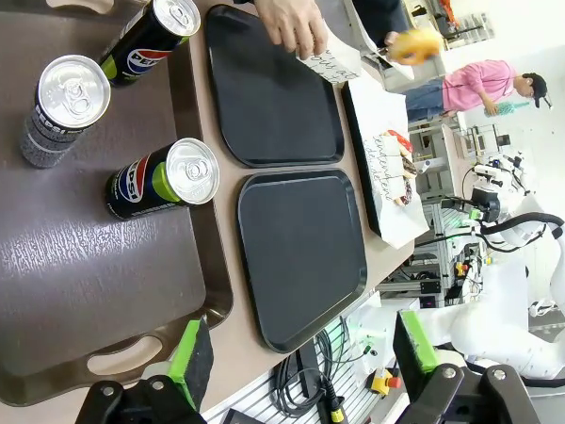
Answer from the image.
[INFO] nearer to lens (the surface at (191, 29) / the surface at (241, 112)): The surface at (191, 29).
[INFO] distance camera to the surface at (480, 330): 69 centimetres.
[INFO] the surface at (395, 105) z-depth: 90 centimetres.
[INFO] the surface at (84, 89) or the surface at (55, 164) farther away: The surface at (55, 164).
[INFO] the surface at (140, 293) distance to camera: 32 centimetres.
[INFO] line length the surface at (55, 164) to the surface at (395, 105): 87 centimetres.
